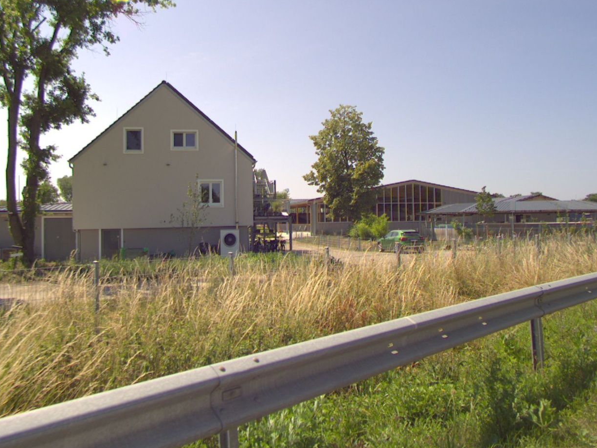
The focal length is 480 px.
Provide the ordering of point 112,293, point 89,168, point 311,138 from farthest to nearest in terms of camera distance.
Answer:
point 311,138, point 89,168, point 112,293

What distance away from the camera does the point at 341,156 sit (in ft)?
181

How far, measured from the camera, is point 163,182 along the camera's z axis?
28.3 meters

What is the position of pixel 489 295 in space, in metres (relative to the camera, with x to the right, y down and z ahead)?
(3.78, 1.37, 10.33)

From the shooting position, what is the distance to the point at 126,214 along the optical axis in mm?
27789

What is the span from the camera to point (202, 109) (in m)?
29.1

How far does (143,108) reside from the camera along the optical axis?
27.9 m

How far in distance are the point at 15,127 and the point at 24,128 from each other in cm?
128

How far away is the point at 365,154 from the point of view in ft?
189

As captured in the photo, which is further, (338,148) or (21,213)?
(338,148)

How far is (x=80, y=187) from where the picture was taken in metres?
27.1

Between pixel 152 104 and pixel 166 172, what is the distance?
13.2 feet

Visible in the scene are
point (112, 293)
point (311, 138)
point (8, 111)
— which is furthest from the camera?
point (311, 138)

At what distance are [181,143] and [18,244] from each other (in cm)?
1150

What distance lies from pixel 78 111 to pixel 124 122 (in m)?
5.81

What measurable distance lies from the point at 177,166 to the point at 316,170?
28876 millimetres

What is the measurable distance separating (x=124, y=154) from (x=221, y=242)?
7758 mm

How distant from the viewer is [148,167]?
92.1ft

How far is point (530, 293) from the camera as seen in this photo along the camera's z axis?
967cm

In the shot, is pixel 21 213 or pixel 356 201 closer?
pixel 21 213

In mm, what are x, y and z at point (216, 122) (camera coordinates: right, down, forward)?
(-5089, -6055, 29338)

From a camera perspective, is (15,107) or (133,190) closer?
(15,107)

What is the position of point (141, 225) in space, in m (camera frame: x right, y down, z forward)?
(-9.35, 0.12, 28.00)
